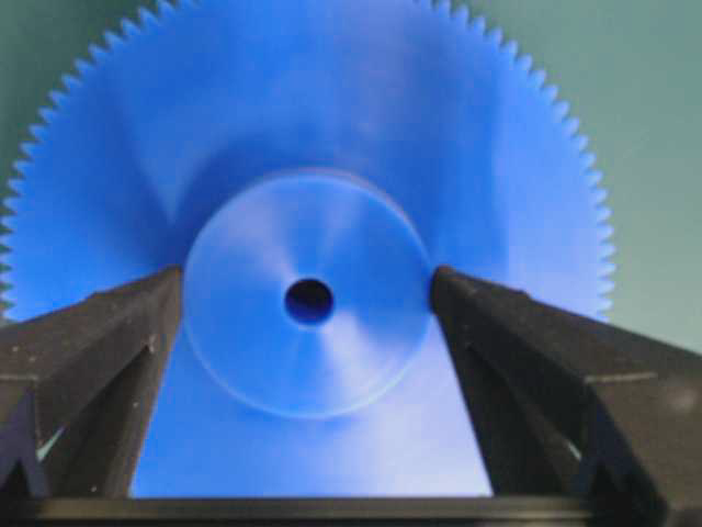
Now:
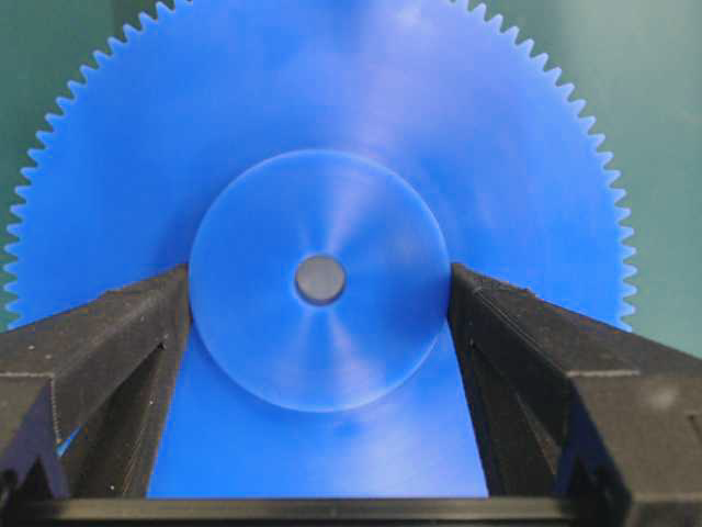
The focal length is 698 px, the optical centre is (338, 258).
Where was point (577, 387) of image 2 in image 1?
on the gripper
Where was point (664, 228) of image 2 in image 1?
out of view
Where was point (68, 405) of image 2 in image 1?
on the gripper
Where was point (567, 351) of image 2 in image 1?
on the gripper
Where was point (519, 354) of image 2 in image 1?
on the gripper
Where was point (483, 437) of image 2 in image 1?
on the gripper
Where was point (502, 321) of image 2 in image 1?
on the gripper
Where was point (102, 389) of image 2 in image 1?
on the gripper
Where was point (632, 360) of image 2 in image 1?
on the gripper
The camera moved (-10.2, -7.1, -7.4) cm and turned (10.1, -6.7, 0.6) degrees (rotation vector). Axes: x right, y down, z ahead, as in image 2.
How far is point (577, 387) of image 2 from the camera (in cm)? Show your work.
Match in image 1: it moves with the camera, so can't triangulate
Depth by eye ≈ 9.3 cm
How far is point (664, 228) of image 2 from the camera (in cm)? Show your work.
Match in image 1: out of view, so can't triangulate
Depth by eye ≈ 26.6 cm
